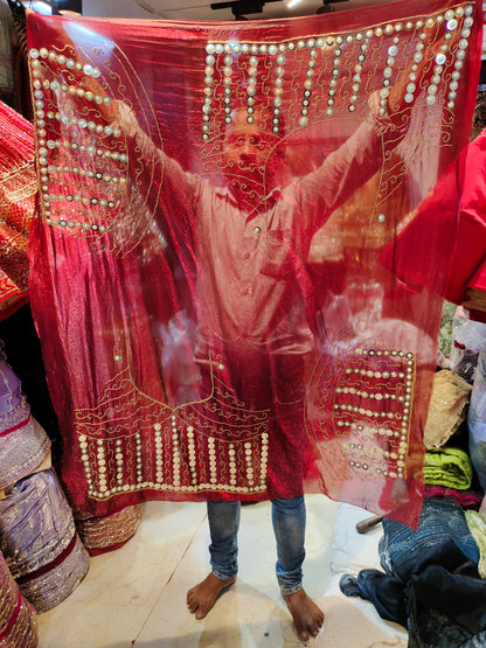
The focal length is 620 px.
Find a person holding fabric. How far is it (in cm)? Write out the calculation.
Location: (226, 267)
Edges: (198, 618), (221, 29)
Apparent size = sqrt((221 - 198)^2 + (618 - 29)^2) = 589 px
Real size: about 190.0 cm
Distance = focal length * real size / apparent size = 620 * 190.0 / 589 = 200.0 cm
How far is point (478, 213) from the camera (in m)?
1.913
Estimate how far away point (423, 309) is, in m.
1.956
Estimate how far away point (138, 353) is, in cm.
206.9
